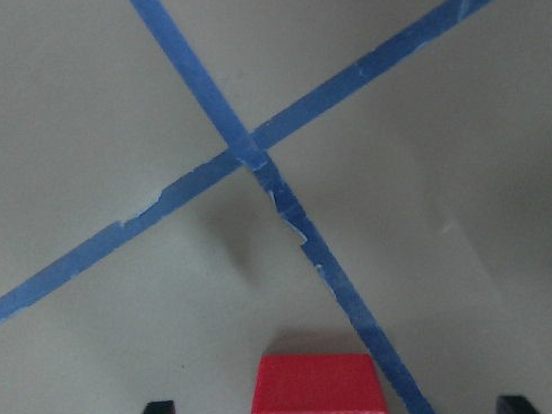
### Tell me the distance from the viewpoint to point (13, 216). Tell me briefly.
About 22.5 centimetres.

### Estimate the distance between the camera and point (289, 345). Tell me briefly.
22.9 centimetres from the camera.

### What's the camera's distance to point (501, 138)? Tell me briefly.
Somewhere near 21.0 centimetres.

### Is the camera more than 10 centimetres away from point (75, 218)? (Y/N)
Y.

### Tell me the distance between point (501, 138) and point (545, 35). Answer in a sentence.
My estimate is 4.2 centimetres.

